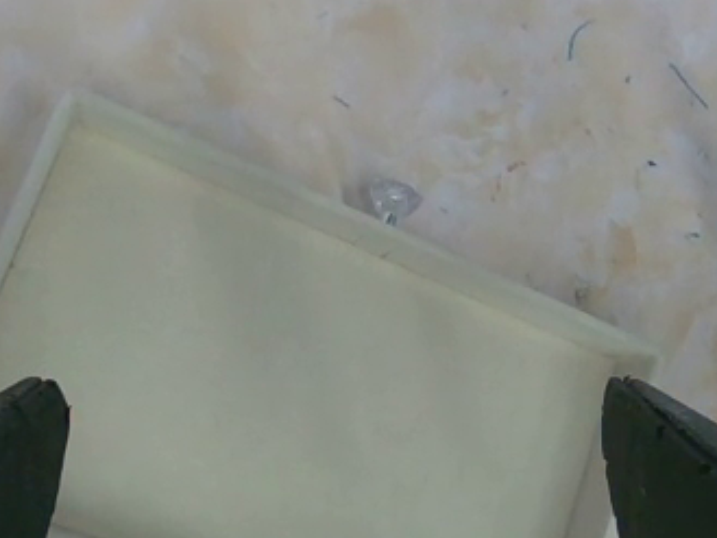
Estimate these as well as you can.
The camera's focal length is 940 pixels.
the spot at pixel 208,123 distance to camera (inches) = 12.8
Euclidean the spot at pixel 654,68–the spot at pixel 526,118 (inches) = 2.6
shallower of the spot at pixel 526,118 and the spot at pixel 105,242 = spot at pixel 105,242
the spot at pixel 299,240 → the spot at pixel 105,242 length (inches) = 2.6
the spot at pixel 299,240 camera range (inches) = 13.0
